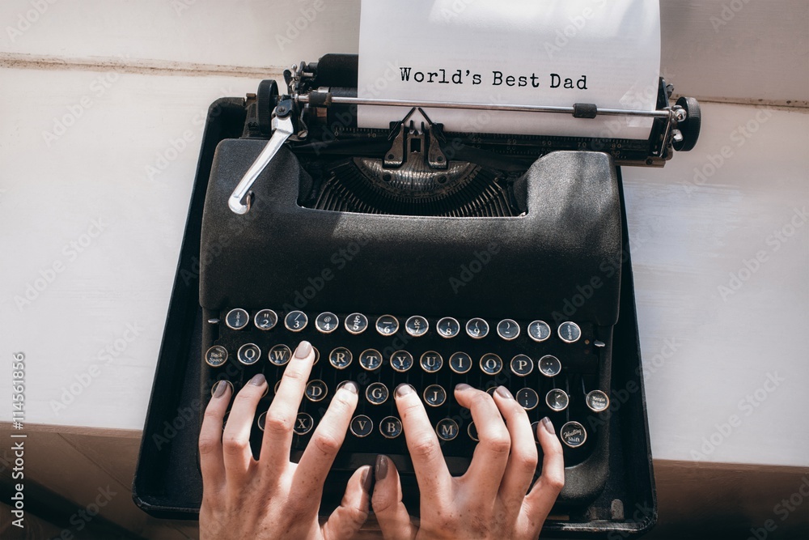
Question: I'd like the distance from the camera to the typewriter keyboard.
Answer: Maybe 51.4 centimeters.

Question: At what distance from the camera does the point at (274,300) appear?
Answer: The point at (274,300) sits about 52.7 centimeters away.

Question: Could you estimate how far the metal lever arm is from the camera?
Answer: About 52.2 centimeters from the camera.

